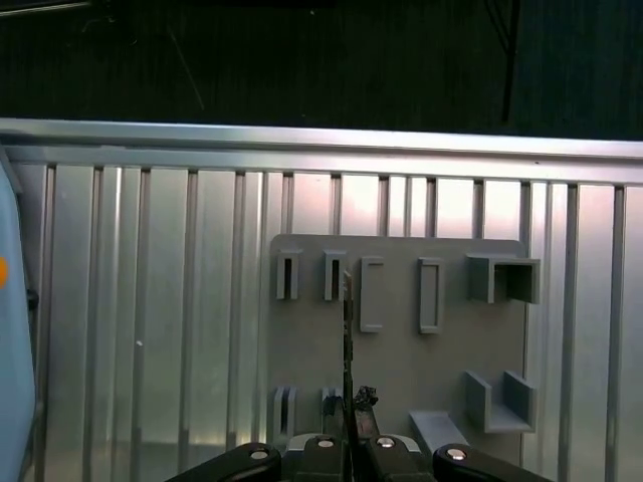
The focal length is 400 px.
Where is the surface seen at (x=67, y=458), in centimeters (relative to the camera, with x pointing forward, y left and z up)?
(32.8, 21.0, -17.7)

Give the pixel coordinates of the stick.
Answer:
[346, 341]

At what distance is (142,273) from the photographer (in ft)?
1.076

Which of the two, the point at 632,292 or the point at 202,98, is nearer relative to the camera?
the point at 632,292

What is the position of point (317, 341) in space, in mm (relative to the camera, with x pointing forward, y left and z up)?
(322, 2, -77)

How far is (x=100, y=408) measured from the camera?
12.89 inches

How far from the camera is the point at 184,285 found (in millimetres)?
327

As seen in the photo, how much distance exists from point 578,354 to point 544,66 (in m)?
1.096

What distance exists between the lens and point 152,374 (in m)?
0.327

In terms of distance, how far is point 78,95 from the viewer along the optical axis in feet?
3.682

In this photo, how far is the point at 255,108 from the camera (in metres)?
1.121

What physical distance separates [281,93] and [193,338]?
0.942 m

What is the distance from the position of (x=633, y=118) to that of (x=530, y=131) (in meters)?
0.303

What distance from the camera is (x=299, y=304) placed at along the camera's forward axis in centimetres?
32.2

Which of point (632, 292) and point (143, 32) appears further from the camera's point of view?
point (143, 32)

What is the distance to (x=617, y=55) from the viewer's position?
1139 mm

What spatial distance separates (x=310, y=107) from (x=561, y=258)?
915mm

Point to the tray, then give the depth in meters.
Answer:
(402, 372), 0.321 meters

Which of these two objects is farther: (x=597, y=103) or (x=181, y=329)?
(x=597, y=103)
